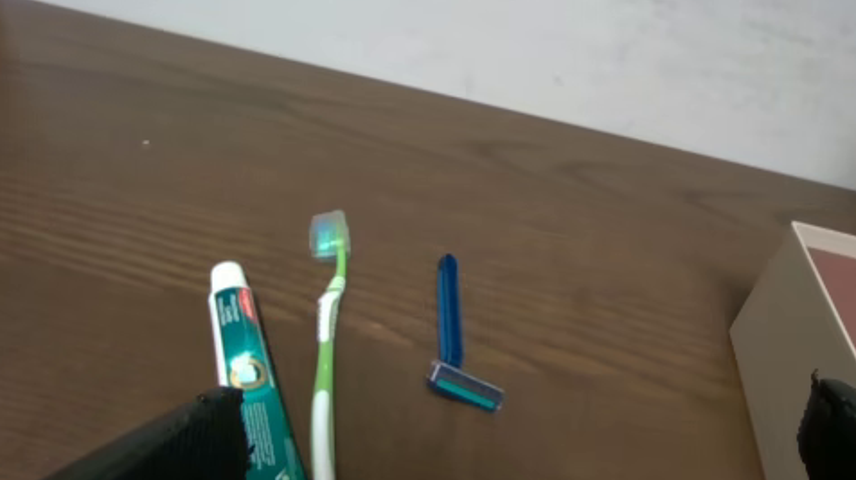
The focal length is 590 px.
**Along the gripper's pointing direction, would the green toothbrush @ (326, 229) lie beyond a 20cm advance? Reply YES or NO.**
YES.

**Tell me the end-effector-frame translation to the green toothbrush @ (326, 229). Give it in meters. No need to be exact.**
0.12m to the left; 0.10m down; 0.26m forward.

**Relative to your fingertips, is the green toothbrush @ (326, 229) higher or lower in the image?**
Higher.

